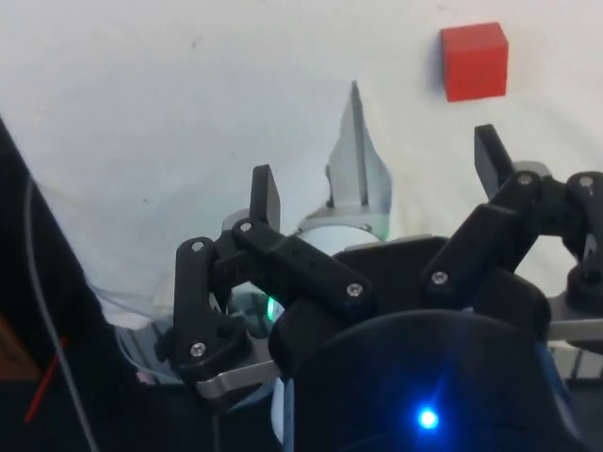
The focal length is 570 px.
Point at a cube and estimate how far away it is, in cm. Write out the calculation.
Pixel: (473, 61)
Edges: (471, 24), (479, 99)
Size in pixels = √((479 − 471)² + (99 − 24)²) = 75 px
Actual size ≈ 6.7 cm
Depth = focal length × actual size / size in pixels = 570 × 6.7 / 75 = 50.9 cm
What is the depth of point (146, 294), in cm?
79.1
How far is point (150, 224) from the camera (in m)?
0.706
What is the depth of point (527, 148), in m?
0.589
